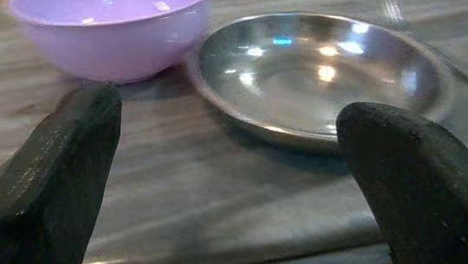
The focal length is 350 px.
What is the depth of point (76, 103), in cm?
8.2
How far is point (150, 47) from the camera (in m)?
0.215
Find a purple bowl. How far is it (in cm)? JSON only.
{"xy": [117, 23], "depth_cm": 19.3}
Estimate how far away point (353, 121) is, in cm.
9.5
